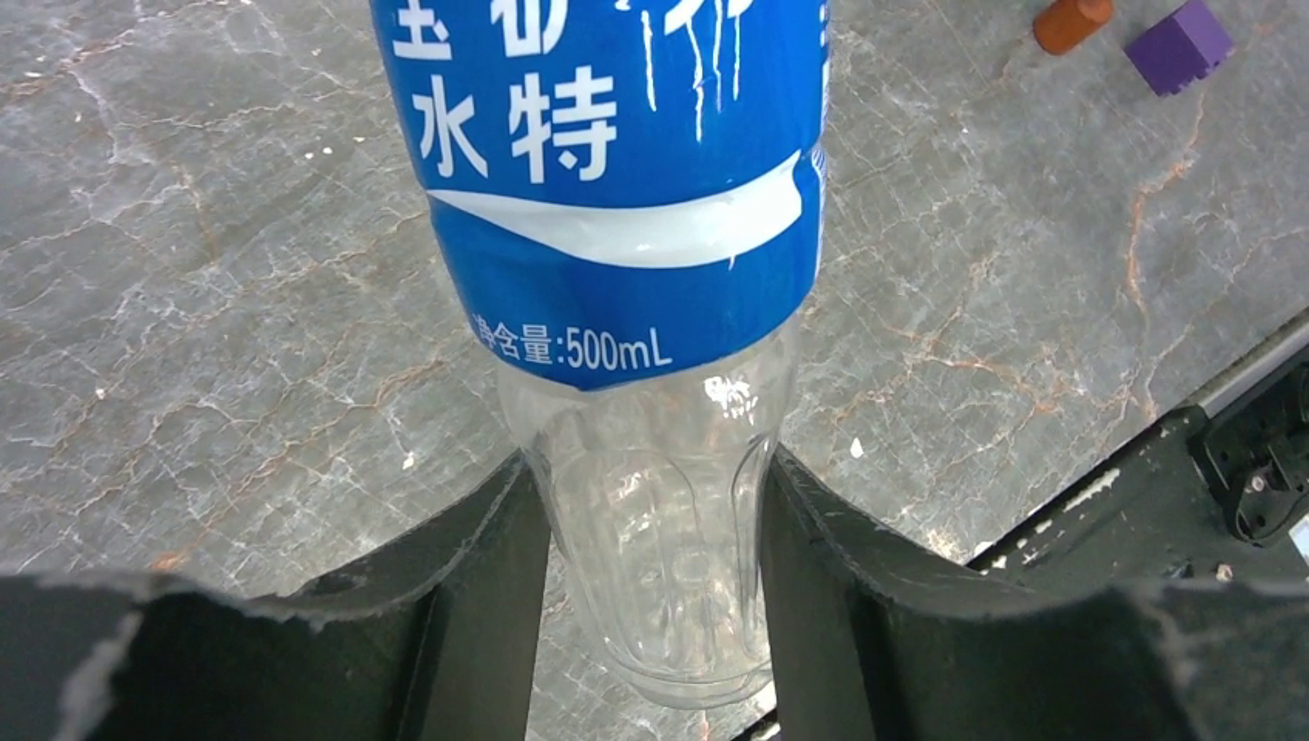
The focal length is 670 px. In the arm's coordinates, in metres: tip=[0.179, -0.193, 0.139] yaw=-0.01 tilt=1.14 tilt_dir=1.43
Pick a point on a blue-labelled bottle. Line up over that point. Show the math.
Blue-labelled bottle: pixel (612, 122)
Spot straight below the gripper: (656, 455)
Gap right in the picture ≈ -0.026 m
Gap up in the picture ≈ 0.029 m
Picture right, in the arm's axes = (cos(yaw), sin(yaw)) = (cos(-0.01), sin(-0.01)) = (1.000, -0.010)
Picture up, in the arm's axes = (-sin(yaw), cos(yaw)) = (0.010, 1.000)
Move = gap right × picture right + gap up × picture up = -0.026 × (1.000, -0.010) + 0.029 × (0.010, 1.000) = (-0.026, 0.029) m
Target = tip + move = (0.179, -0.193) + (-0.026, 0.029) = (0.153, -0.164) m
Distance to move = √((-0.026)² + 0.029²) = 0.039 m
Lined up to begin with (within 0.02 m)? 0.039 ≥ 0.02, so no
